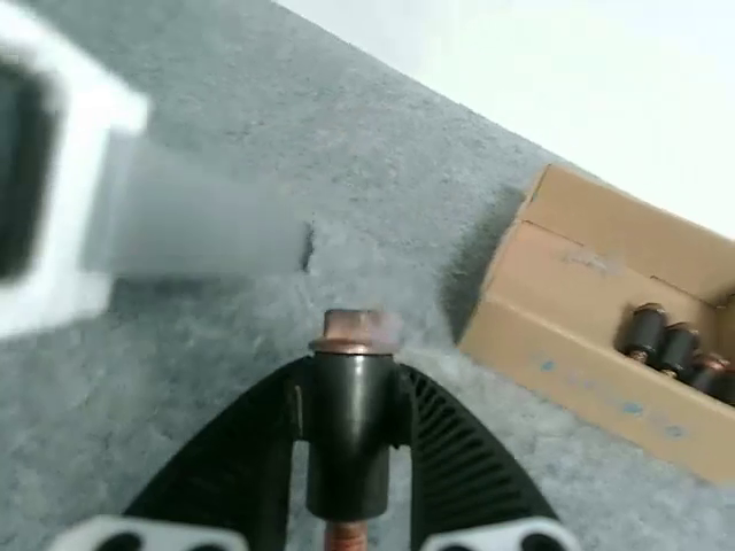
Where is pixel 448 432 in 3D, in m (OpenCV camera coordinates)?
(0.013, 0.031, 0.103)

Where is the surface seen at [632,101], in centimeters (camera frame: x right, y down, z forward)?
(21.0, -14.7, 43.8)

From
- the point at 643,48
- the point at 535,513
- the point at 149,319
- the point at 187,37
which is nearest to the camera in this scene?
the point at 535,513

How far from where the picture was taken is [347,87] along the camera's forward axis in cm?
50.0

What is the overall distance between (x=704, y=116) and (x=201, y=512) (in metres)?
0.467

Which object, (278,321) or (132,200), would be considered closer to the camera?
(132,200)

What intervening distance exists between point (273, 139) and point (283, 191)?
6.7cm

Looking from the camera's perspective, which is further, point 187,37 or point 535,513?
point 187,37

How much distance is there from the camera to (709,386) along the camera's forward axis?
296 mm

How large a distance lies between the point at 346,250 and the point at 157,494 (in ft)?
0.851

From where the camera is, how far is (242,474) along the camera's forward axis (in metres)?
0.088

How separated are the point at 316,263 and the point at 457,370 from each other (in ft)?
0.355

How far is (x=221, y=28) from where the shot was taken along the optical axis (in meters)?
0.533

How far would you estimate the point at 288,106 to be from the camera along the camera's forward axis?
0.452 metres

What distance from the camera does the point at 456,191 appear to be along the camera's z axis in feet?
1.353

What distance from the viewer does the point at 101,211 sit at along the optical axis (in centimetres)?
7.8

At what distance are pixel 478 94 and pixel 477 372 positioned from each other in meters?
0.329

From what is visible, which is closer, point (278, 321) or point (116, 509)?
point (116, 509)

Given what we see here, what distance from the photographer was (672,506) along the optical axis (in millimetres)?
253

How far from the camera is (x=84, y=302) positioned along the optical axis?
0.077 meters

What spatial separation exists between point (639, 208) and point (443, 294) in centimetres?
15.1

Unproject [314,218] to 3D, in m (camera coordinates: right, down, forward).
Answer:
(-0.047, -0.039, 0.351)

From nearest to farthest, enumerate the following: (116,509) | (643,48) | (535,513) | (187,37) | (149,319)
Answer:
(535,513)
(116,509)
(149,319)
(643,48)
(187,37)
